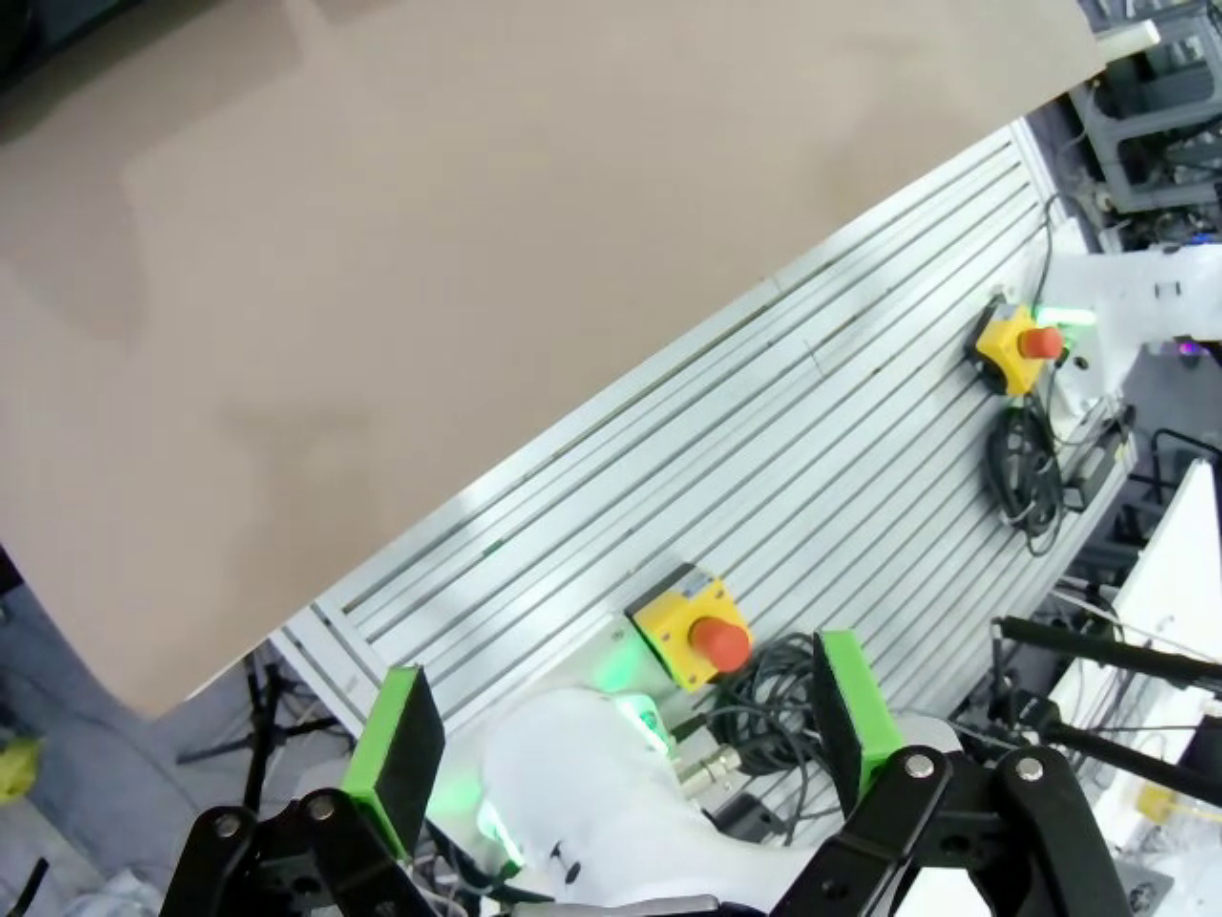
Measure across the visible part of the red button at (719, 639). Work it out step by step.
Real size: about 5.0 cm
Opposite edges: (697, 621), (745, 661)
Size in pixels = sqrt((745 - 697)^2 + (661 - 621)^2) = 62 px
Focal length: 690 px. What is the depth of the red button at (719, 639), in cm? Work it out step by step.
Distance from the camera = focal length * real size / size in pixels = 690 * 5.0 / 62 = 55.6 cm
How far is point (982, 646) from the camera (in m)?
0.793
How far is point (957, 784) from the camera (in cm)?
9.0
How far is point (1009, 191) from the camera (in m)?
0.742
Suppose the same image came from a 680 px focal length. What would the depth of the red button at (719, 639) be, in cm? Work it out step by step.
Distance from the camera = focal length * real size / size in pixels = 680 * 5.0 / 62 = 54.8 cm
